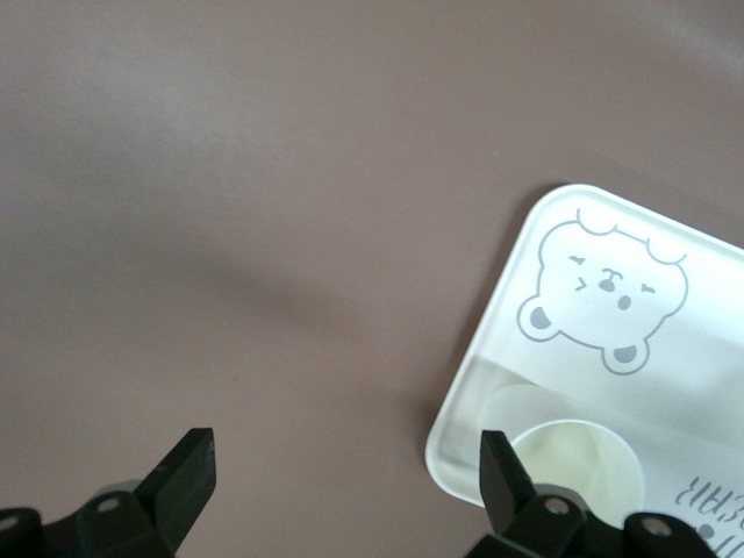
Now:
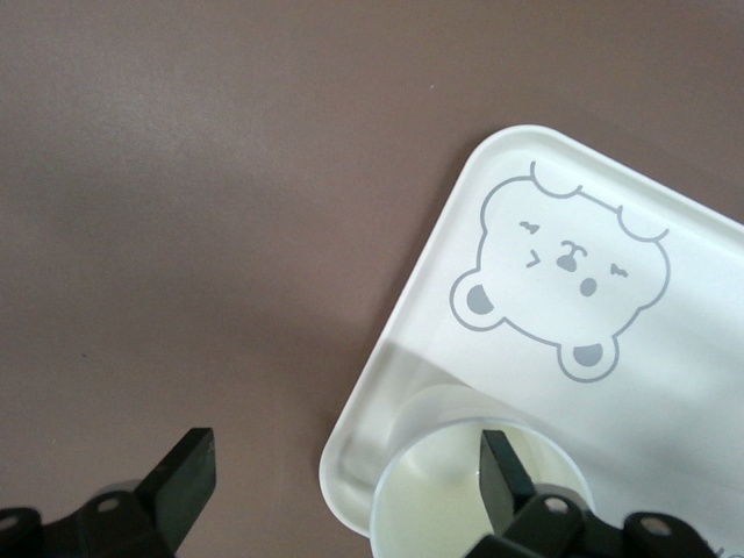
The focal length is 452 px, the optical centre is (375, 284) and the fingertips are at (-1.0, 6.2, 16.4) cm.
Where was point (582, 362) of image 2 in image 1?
[621, 360]
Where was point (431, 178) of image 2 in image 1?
[499, 225]
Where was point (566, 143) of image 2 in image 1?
[606, 196]
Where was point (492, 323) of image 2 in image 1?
[550, 335]
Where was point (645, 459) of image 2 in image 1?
[670, 431]
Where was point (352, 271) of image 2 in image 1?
[441, 302]
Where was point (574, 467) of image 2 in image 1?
[626, 448]
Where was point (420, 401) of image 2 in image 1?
[498, 399]
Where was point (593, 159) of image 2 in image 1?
[626, 206]
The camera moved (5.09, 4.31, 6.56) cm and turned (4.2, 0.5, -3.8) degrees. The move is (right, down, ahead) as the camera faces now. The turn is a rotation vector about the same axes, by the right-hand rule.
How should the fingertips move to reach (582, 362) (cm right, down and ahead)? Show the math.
In image 1: (621, 360)
Lens distortion: small
Corrected for the turn = (621, 360) rotated by (-4.2, -0.5, 3.8) degrees = (613, 410)
Shift in y = 410 - 362 = 48 px
Pixels from centre = 410 - 284 = 126 px
Depth = (focal length × move down - pixels from centre × move ahead) / shift = (452 × 4.31 - 126 × 6.56) / 48 = (1948.12 - 826.56) / 48 = 1121.56 / 48 = 23.4 cm
Right of the camera ≈ 10.8 cm
Down from the camera ≈ 4.1 cm
From the fingertips = (right, down, depth) - fingertips = (10.8, 4.1, 23.4) - (-1.0, 6.2, 16.4) = (11.8, -2.1, 7.0) cm
Would the fingertips close on that exact spot? no
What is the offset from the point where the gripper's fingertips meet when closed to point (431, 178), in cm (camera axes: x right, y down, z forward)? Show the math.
In image 1: (499, 225)
Lens distortion: small
Corrected for the turn = (499, 225) rotated by (-4.2, -0.5, 3.8) degrees = (497, 267)
Shift in y = 267 - 178 = 89 px
Pixels from centre = 267 - 284 = -17 px
Depth = (focal length × move down - pixels from centre × move ahead) / shift = (452 × 4.31 - (-17) × 6.56) / 89 = (1948.12 - (-111.52)) / 89 = 2059.64 / 89 = 23.1 cm
Right of the camera = (x - centre x) × depth / focal length = (431 - 375) × 23.1 / 452 = 2.9 cm
Down from the camera = (y - centre y) × depth / focal length = (178 - 284) × 23.1 / 452 = -5.4 cm
From the fingertips = (right, down, depth) - fingertips = (2.9, -5.4, 23.1) - (-1.0, 6.2, 16.4) = (3.9, -11.6, 6.7) cm
Would the fingertips close on that exact spot? no
